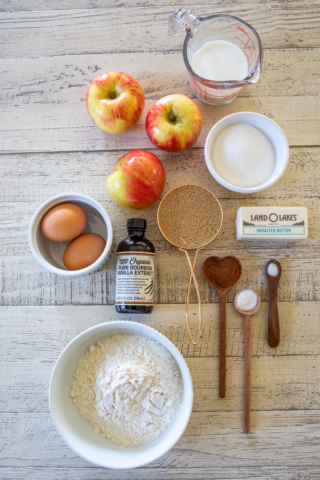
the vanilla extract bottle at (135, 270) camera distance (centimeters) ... 48
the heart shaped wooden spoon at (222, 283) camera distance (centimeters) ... 52
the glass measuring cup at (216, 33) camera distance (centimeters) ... 51
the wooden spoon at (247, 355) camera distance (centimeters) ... 51
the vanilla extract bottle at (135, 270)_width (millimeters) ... 43
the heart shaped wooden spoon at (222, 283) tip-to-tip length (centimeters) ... 17
